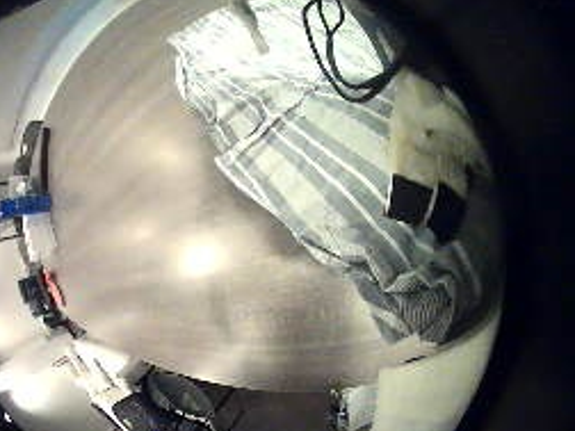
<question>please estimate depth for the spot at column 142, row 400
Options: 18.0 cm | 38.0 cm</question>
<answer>38.0 cm</answer>
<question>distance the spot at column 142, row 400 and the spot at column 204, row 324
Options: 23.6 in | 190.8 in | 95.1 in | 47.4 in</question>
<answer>47.4 in</answer>
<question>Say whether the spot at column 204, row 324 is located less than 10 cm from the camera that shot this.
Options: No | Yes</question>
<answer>No</answer>
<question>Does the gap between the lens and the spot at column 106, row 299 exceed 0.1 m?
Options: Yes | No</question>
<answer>Yes</answer>
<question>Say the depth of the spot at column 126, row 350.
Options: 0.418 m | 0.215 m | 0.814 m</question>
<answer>0.215 m</answer>
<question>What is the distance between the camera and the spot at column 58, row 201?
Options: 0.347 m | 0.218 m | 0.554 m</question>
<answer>0.218 m</answer>
